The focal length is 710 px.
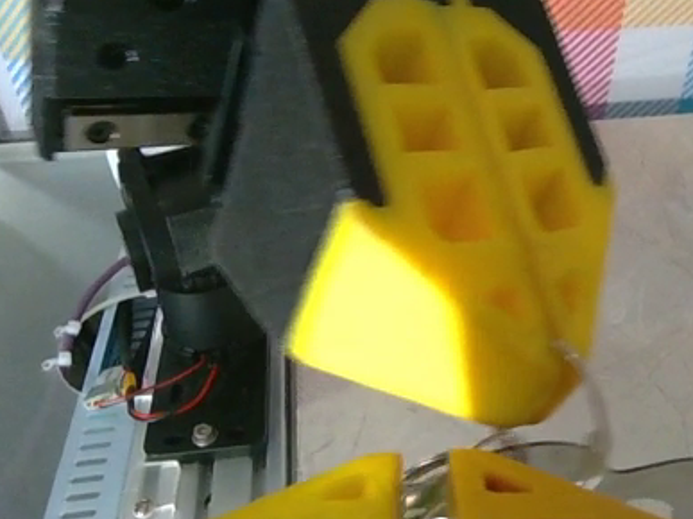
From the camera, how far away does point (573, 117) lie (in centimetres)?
11.2

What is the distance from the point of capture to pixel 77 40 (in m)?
0.11

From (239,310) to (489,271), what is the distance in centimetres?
35.8

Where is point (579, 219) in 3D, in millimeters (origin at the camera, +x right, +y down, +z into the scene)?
(36, -6, 105)

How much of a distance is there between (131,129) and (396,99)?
64 millimetres

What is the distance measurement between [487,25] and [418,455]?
0.34 metres

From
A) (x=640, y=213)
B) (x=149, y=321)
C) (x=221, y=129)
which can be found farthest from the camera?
(x=640, y=213)

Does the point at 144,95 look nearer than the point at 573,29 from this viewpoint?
Yes

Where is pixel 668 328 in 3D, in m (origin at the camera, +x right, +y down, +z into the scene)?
(0.224, 0.048, 0.473)

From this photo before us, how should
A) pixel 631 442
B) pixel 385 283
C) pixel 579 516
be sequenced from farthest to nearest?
pixel 631 442, pixel 385 283, pixel 579 516

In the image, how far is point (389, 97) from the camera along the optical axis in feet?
0.31

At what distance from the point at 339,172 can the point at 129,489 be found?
1.200ft

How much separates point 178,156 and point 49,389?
0.19m

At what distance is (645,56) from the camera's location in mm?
720

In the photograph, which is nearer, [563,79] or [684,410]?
[563,79]

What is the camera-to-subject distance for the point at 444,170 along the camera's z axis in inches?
3.76

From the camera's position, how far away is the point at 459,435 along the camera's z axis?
0.42 m

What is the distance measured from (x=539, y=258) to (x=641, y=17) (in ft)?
2.30

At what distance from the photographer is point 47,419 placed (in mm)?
449

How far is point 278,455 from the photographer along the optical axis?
41.7cm

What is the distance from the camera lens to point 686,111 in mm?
769

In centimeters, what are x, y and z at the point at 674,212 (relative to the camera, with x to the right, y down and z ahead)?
(27.8, -4.0, 57.2)

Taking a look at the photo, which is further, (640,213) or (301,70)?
(640,213)
